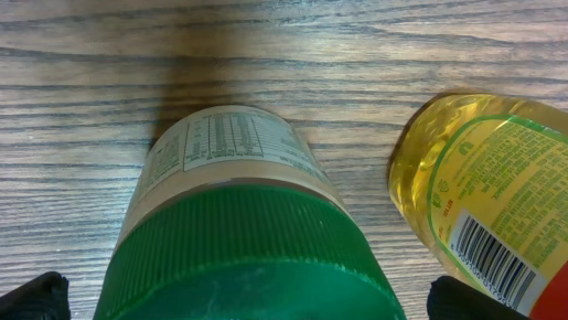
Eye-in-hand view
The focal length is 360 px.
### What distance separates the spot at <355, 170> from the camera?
About 0.154m.

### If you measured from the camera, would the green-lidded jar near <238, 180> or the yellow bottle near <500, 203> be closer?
The green-lidded jar.

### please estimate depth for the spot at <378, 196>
About 0.162m.

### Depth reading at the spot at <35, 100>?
About 0.117m.

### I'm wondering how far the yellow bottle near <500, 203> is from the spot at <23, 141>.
About 0.156m.

